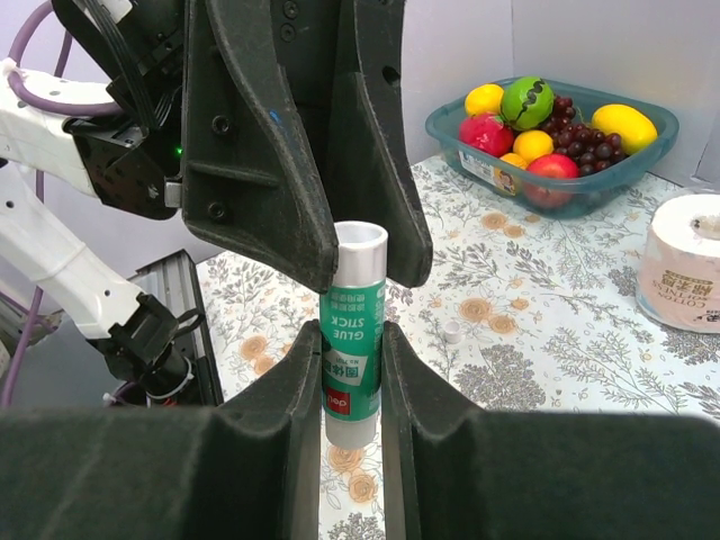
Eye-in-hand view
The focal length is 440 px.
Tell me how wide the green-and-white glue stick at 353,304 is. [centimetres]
Around 1.7cm
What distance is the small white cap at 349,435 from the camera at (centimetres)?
Around 13.8cm
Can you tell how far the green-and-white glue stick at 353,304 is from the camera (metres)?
Around 0.121m
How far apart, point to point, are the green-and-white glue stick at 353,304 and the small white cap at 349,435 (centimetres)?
Around 4.5cm
